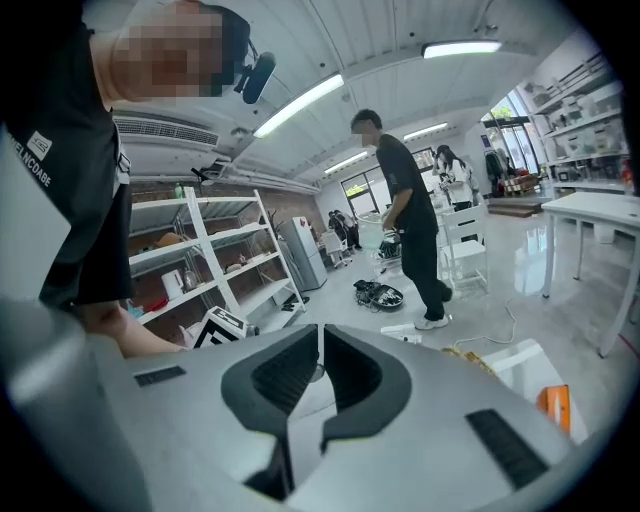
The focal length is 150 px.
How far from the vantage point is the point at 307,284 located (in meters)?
2.983

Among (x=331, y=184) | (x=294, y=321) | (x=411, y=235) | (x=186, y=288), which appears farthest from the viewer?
(x=331, y=184)

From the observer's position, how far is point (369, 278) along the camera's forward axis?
2.531 meters

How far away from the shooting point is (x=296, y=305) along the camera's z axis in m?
2.127

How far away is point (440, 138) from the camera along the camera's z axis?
10.279ft

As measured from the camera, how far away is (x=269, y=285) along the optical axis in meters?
2.195

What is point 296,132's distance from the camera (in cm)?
221.7

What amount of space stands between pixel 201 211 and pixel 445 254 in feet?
9.011

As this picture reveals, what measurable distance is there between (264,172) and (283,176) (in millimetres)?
651

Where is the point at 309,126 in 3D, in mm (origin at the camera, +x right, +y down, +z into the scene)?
(-221, -2162, 2168)

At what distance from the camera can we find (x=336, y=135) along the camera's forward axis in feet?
8.780

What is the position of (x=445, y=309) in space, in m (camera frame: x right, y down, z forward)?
(1.148, 0.540, 1.130)

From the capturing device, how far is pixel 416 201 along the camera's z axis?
0.773m

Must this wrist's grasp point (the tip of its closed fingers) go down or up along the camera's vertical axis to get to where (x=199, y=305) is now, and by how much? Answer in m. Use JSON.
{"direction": "down", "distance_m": 0.565}

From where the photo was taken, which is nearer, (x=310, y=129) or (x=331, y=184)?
(x=310, y=129)

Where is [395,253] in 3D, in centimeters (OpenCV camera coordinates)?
(148.4, 3.7, 289.3)

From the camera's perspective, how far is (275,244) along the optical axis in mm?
2087

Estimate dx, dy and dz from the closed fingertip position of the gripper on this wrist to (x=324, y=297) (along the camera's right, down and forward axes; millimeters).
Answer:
(44, 719, 2376)

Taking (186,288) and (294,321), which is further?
(294,321)

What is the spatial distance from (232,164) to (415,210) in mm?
2482

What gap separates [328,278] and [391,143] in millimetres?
2929

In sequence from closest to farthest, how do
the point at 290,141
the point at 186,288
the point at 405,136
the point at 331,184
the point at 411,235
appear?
the point at 411,235
the point at 186,288
the point at 290,141
the point at 405,136
the point at 331,184

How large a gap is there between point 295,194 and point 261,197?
1482 mm

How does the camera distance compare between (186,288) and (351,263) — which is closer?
(186,288)

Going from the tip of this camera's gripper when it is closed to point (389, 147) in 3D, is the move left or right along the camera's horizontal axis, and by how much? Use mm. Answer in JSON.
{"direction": "right", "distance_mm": 389}

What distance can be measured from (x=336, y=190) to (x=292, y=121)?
285.9cm

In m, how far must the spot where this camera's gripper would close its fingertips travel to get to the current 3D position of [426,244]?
0.969
